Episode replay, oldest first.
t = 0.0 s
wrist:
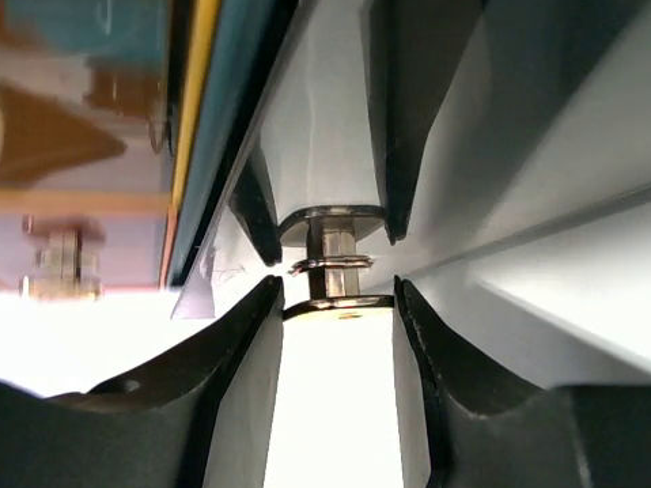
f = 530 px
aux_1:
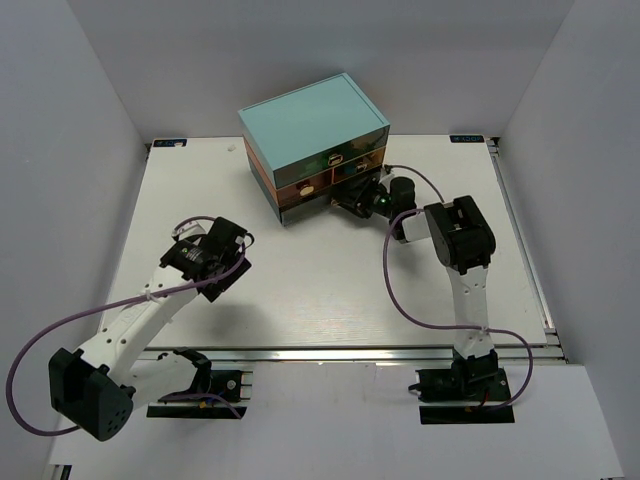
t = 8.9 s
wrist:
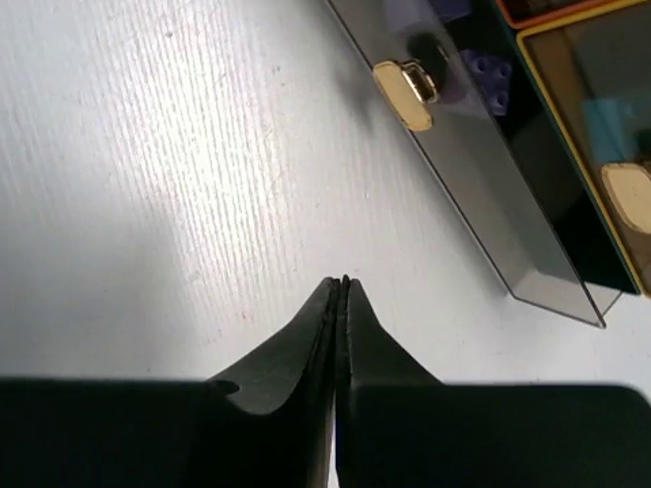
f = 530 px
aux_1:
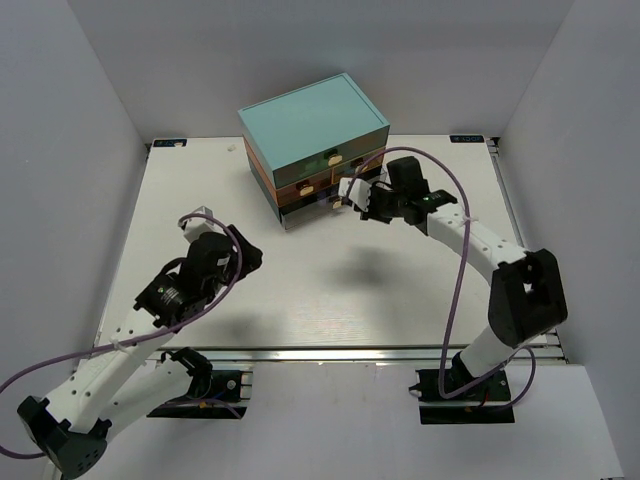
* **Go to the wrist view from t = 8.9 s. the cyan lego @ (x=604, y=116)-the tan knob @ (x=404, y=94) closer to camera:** The cyan lego.
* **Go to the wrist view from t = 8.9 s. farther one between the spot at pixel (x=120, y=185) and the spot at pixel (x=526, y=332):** The spot at pixel (x=526, y=332).
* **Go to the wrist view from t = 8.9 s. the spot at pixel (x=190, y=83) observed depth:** 0.26m.
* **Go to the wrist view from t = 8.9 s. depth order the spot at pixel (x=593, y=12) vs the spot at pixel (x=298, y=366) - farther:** The spot at pixel (x=593, y=12).
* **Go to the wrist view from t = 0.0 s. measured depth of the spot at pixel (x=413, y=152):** 0.10m.
